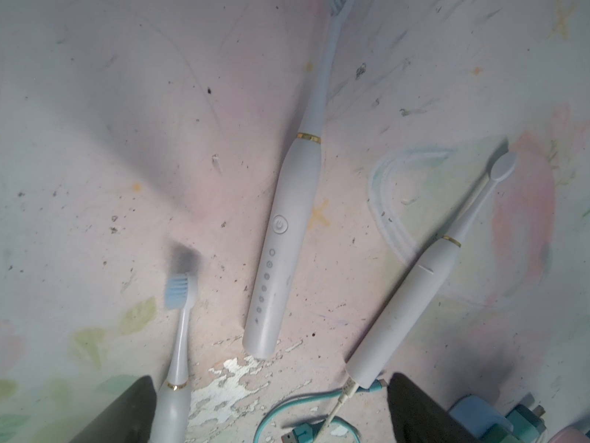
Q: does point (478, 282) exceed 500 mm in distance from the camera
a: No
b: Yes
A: a
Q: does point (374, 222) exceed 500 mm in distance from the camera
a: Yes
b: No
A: b
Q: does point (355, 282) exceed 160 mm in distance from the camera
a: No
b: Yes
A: b
